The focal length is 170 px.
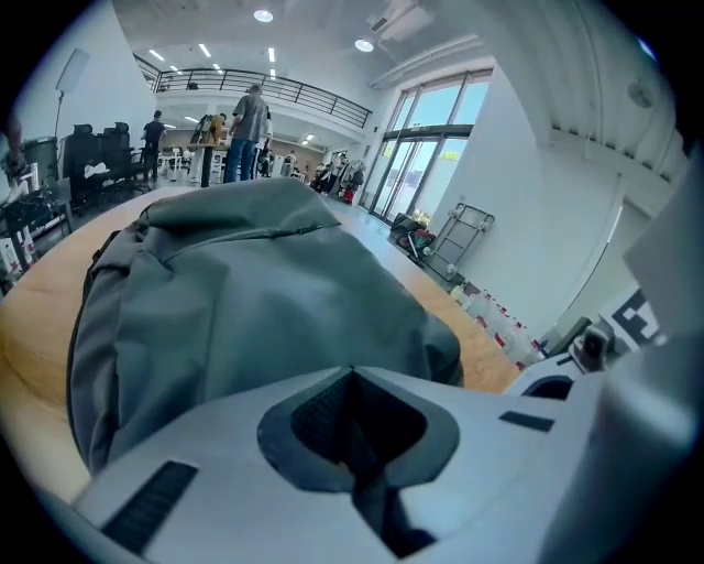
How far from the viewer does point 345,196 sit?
16.176 feet

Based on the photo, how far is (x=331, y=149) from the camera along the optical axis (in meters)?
5.086

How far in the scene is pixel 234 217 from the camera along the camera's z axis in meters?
0.194

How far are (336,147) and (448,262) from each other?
581.9 cm

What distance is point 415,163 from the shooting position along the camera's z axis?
3.372 meters

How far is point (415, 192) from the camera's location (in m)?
3.301

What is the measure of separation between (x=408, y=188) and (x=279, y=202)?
167.28 inches

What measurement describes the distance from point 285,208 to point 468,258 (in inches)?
99.80

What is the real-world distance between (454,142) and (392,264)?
13.139ft

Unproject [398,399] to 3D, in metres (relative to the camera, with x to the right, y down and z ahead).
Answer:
(0.022, 0.053, 0.065)

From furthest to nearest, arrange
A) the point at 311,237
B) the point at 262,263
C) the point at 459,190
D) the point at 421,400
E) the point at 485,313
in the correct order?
the point at 459,190 → the point at 485,313 → the point at 311,237 → the point at 262,263 → the point at 421,400

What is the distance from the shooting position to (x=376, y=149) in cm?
429.5

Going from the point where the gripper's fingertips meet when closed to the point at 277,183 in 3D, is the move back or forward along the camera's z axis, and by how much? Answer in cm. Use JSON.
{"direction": "forward", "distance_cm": 12.4}

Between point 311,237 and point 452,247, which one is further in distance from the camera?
point 452,247

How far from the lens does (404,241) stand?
8.915 feet

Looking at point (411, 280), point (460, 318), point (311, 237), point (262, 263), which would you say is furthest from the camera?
point (411, 280)

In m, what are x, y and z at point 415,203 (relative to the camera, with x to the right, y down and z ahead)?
(1.440, -1.810, 3.354)

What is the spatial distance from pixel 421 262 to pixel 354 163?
4.194 metres

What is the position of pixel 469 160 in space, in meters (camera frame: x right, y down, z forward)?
(1.938, -2.031, 1.989)

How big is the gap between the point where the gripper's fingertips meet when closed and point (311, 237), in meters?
0.161

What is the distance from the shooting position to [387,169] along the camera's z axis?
4.075 meters

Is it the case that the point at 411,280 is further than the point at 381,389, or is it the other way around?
the point at 411,280

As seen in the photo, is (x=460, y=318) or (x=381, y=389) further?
(x=460, y=318)

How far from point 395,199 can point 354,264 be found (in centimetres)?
446.0

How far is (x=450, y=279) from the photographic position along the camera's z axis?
2194 mm

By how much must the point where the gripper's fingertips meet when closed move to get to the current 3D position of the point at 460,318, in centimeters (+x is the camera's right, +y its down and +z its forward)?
(24.3, 2.7, 22.5)

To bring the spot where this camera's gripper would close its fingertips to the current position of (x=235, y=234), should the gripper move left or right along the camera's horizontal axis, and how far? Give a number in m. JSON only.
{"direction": "left", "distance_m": 0.146}
